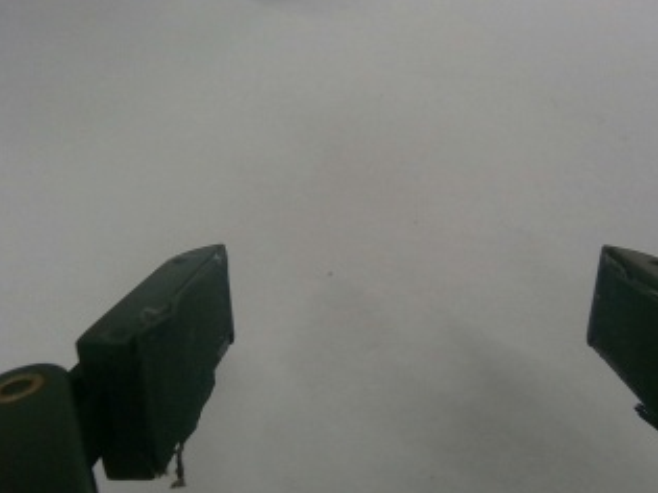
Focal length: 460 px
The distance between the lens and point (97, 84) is 174 mm.
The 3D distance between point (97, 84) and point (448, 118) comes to 130 mm.
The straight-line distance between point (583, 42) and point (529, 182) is 88 mm.
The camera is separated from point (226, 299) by 95 mm.
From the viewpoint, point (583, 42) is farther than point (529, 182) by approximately 37 mm.
